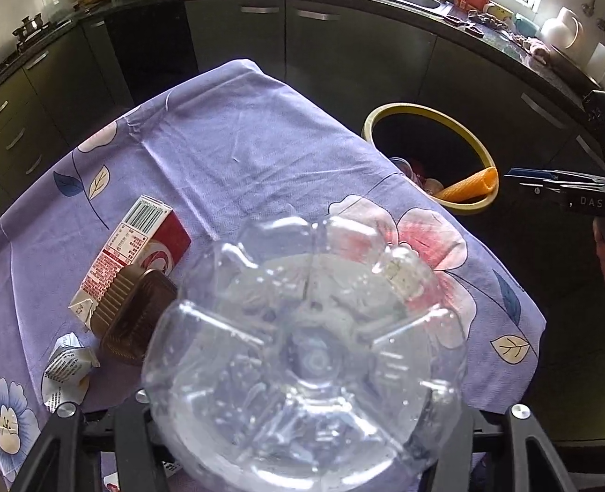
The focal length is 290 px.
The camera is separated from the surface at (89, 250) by 24.0 centimeters.
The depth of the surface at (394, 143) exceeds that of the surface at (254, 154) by 17.5 centimeters.
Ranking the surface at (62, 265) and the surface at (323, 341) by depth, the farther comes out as the surface at (62, 265).
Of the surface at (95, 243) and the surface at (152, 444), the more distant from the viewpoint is the surface at (95, 243).
